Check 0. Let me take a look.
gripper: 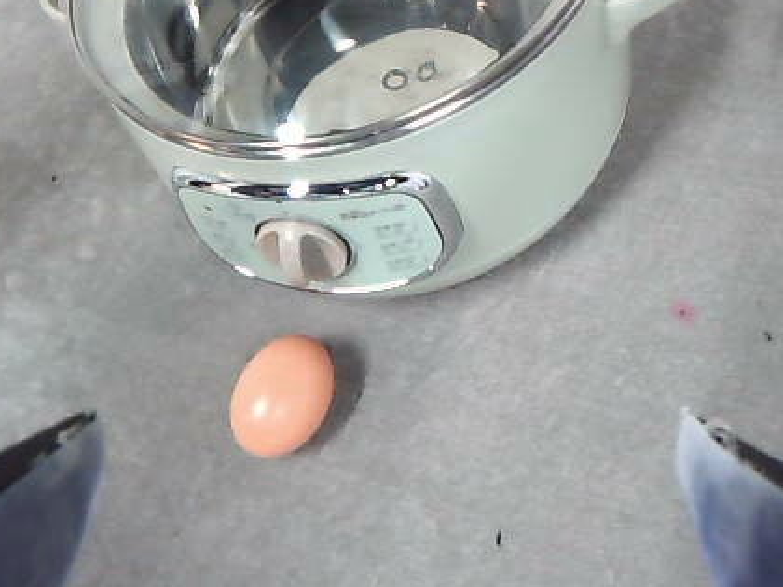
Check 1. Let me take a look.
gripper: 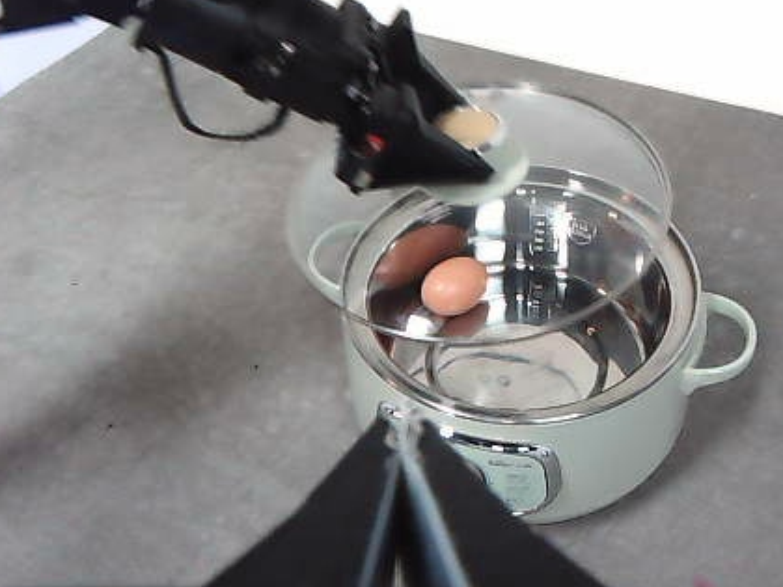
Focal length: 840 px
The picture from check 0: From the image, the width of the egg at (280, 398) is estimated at 5 cm.
